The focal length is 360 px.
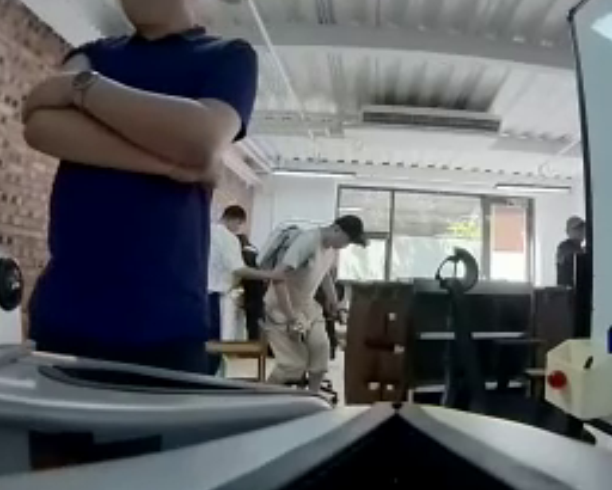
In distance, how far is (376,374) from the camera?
1.812 meters

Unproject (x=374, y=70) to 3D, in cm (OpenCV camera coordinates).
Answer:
(55.0, -156.2, 299.5)

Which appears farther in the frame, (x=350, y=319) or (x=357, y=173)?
(x=357, y=173)

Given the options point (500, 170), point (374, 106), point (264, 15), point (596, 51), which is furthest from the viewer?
point (500, 170)

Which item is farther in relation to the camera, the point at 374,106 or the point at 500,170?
the point at 500,170

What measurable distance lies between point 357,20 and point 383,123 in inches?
43.49

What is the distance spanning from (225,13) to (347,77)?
4.030 ft

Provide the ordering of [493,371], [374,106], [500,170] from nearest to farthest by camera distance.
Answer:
1. [493,371]
2. [374,106]
3. [500,170]

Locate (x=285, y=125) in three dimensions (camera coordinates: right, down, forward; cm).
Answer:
(-24.9, -127.4, 384.9)

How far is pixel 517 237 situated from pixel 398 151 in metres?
1.877

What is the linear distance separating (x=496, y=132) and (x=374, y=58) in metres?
1.410

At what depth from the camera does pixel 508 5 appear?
1.874 meters

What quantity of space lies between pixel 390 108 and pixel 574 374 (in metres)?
3.191

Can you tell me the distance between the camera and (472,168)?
4.126 m

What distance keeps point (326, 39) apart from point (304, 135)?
145.5 cm

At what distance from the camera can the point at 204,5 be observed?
2453mm

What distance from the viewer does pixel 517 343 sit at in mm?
1639

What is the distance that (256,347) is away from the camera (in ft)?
6.321

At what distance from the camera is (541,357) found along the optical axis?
1769mm

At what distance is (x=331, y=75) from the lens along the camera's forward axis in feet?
10.478

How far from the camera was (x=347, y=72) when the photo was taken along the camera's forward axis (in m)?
3.118

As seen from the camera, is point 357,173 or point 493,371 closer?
point 493,371

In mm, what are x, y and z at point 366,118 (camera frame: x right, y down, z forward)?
(546, -1214, 3311)
